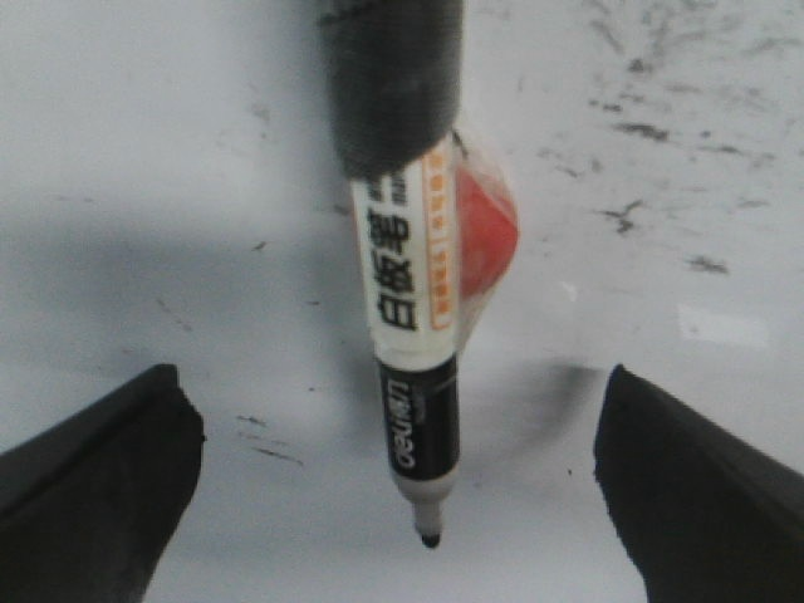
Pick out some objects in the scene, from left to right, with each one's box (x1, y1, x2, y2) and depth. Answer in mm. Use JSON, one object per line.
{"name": "whiteboard marker", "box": [352, 139, 460, 548], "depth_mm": 87}
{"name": "red plastic-wrapped object", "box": [455, 141, 519, 347], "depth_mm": 102}

